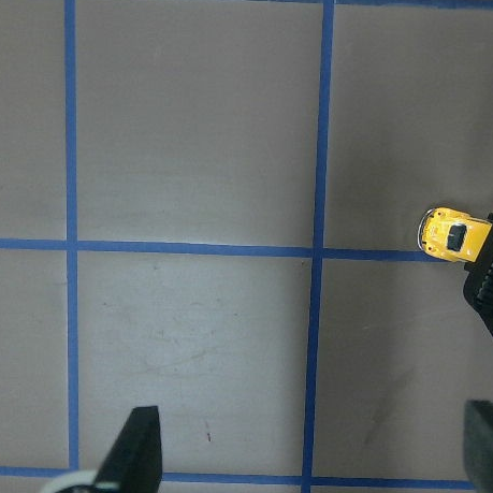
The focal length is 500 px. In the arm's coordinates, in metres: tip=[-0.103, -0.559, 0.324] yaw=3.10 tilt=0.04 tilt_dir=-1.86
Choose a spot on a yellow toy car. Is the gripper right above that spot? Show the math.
Yellow toy car: at (452, 235)
Spot straight below the gripper: (282, 271)
Error right in the picture ≈ 0.153 m
Error up in the picture ≈ 0.036 m
Picture right, in the arm's axes = (cos(yaw), sin(yaw)) = (cos(3.10), sin(3.10)) = (-0.999, 0.042)
Picture up, in the arm's axes = (-sin(yaw), cos(yaw)) = (-0.042, -0.999)
Move = error right × picture right + error up × picture up = 0.153 × (-0.999, 0.042) + 0.036 × (-0.042, -0.999) = (-0.154, -0.030) m
Goal = tip + move = (-0.103, -0.559) + (-0.154, -0.030) = (-0.257, -0.589) m
Length of the move = √((-0.154)² + (-0.030)²) = 0.157 m
Lined up (within 0.02 m)? 0.157 ≥ 0.02, so no
